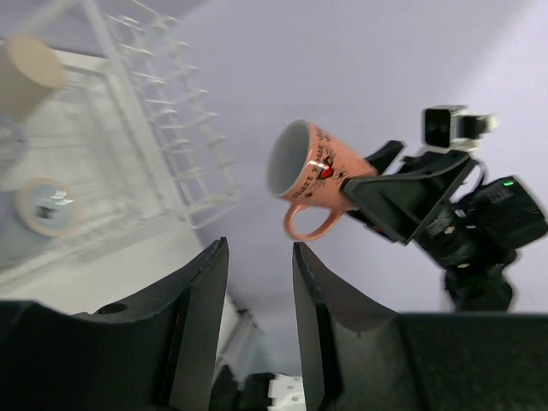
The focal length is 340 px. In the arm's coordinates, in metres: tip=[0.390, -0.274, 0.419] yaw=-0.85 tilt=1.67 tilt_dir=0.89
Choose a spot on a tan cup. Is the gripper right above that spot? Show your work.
Tan cup: at (311, 163)
Where the gripper would land: left of the image
Offset right in the image ≈ 0.039 m
Offset up in the image ≈ 0.113 m
Image right, in the arm's axes = (cos(yaw), sin(yaw)) = (cos(-0.85), sin(-0.85)) = (0.660, -0.751)
Image up, in the arm's axes = (-sin(yaw), cos(yaw)) = (0.751, 0.660)
Move = offset right · image right + offset up · image up = 0.039 · (0.660, -0.751) + 0.113 · (0.751, 0.660) = (0.111, 0.045) m
New position = tip + move = (0.390, -0.274) + (0.111, 0.045) = (0.501, -0.229) m
Distance to move = √(0.111² + 0.045²) = 0.120 m
Lined up (within 0.02 m)? 0.120 ≥ 0.02, so no
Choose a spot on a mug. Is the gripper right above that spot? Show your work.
Mug: at (40, 214)
Where the gripper would land: left of the image
Offset right in the image ≈ -0.016 m (measured parallel to the ground, though from here the point appears right of the landing spot)
Offset up in the image ≈ 0.156 m
Image right, in the arm's axes = (cos(yaw), sin(yaw)) = (cos(-0.85), sin(-0.85)) = (0.660, -0.751)
Image up, in the arm's axes = (-sin(yaw), cos(yaw)) = (0.751, 0.660)
Move = offset right · image right + offset up · image up = -0.016 · (0.660, -0.751) + 0.156 · (0.751, 0.660) = (0.107, 0.115) m
New position = tip + move = (0.390, -0.274) + (0.107, 0.115) = (0.497, -0.159) m
Distance to move = √(0.107² + 0.115²) = 0.157 m
Lined up (within 0.02 m)? 0.157 ≥ 0.02, so no
